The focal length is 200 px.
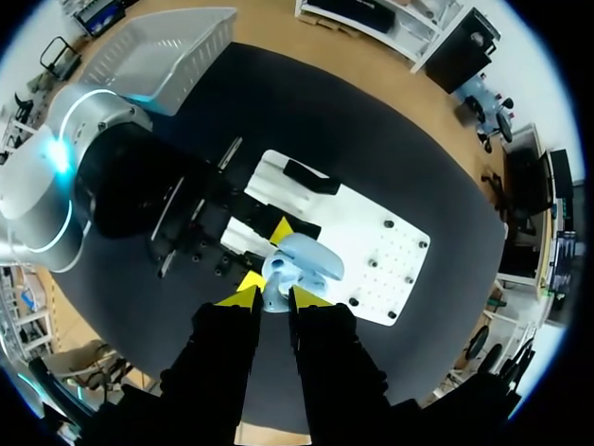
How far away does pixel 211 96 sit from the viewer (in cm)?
24.7

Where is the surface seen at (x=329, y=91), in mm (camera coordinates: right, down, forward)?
(57, -212, 272)

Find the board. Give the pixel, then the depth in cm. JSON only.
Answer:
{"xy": [373, 232], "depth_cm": 26.9}

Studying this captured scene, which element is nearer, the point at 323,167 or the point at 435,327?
the point at 323,167

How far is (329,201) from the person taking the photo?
0.857 ft

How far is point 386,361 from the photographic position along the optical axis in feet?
0.908

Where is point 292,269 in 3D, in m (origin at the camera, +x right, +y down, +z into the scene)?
(-0.003, 0.031, 0.133)

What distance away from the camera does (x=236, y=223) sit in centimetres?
24.4

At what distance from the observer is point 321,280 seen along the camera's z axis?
134 millimetres

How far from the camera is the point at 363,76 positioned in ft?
3.601

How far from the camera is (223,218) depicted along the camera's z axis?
24.5cm

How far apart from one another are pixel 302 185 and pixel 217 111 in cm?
17.2

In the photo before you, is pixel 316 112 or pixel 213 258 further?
pixel 316 112

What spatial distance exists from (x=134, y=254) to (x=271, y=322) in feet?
0.750

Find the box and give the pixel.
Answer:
(163,41)

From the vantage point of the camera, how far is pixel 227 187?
0.136 metres

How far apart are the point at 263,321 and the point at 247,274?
0.152 meters

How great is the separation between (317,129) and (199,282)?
272mm

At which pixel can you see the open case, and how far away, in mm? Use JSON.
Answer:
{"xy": [304, 260], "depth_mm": 125}

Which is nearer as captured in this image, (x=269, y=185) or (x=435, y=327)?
(x=269, y=185)
